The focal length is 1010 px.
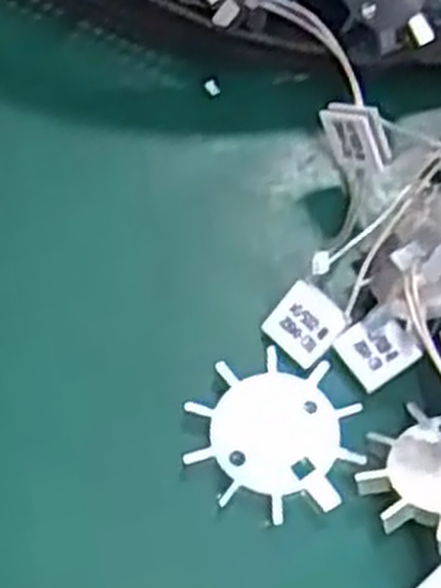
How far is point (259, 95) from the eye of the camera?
0.907 feet

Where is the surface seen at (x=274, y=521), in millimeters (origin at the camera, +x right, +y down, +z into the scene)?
(12, 51, 223)

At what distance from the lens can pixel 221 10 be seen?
0.268m

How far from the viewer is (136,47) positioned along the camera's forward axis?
0.908ft

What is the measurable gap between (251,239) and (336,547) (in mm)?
101

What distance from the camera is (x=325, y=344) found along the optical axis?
9.45 inches

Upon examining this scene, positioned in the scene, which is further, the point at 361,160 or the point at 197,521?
the point at 361,160

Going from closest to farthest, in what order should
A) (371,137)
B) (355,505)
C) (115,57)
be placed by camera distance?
(355,505), (371,137), (115,57)

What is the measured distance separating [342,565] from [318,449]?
2.7 cm

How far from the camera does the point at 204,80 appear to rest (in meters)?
0.278

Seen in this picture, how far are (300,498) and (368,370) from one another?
36mm

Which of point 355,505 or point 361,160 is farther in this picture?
point 361,160

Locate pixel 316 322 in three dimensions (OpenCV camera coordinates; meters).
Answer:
(0.022, 0.007, 0.240)

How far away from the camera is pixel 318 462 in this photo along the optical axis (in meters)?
0.228

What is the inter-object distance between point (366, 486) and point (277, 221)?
0.091 metres

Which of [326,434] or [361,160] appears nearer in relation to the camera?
[326,434]

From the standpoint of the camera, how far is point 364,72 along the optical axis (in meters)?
0.271

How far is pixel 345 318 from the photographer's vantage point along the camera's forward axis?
0.786ft

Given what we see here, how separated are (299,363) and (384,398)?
0.86 inches

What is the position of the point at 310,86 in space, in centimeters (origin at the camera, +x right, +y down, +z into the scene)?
(2.3, -5.3, 27.3)

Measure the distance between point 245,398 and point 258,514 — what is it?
27 millimetres

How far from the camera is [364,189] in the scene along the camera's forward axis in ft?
0.860

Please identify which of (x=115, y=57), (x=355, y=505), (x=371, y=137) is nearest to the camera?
(x=355, y=505)
